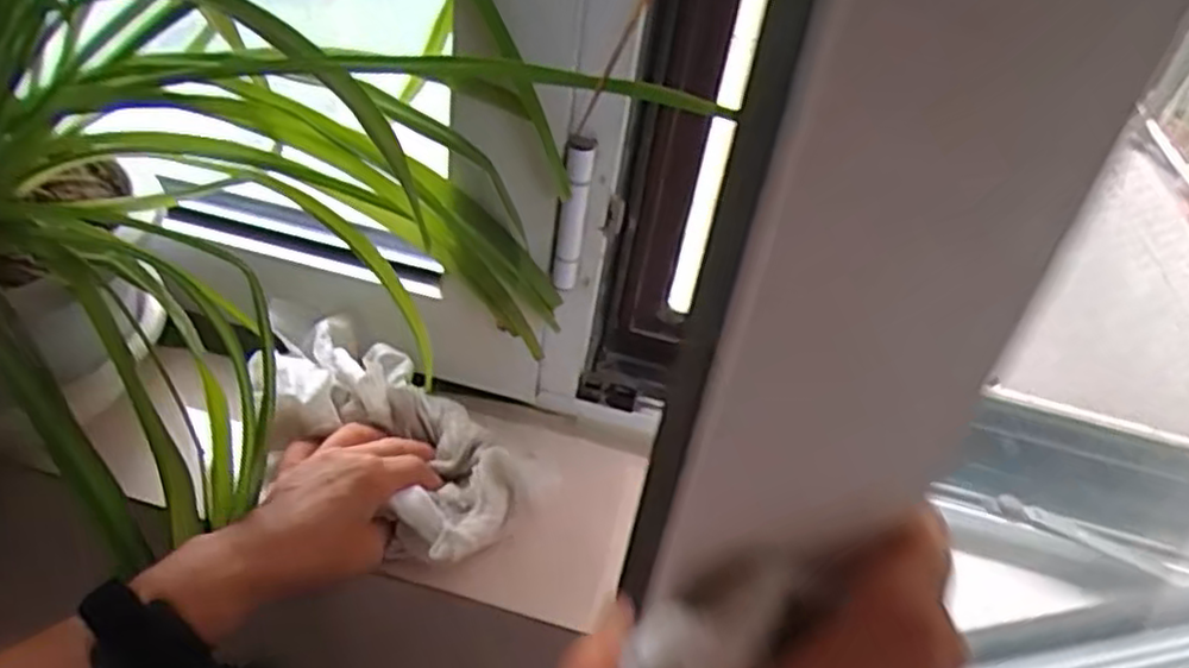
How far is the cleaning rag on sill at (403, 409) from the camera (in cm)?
52.4
